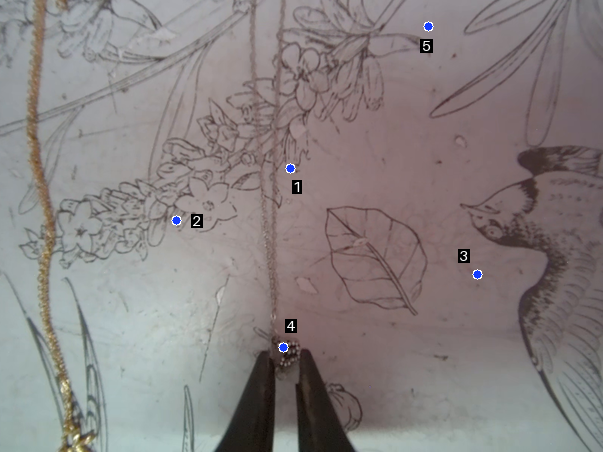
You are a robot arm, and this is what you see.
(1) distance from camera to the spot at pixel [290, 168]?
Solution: 96 mm
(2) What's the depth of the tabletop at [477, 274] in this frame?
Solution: 102 mm
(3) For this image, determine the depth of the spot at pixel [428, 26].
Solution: 94 mm
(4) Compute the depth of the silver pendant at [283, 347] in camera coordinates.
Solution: 102 mm
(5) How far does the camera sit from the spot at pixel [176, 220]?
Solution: 96 mm
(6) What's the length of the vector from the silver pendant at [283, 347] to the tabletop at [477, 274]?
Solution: 79 mm
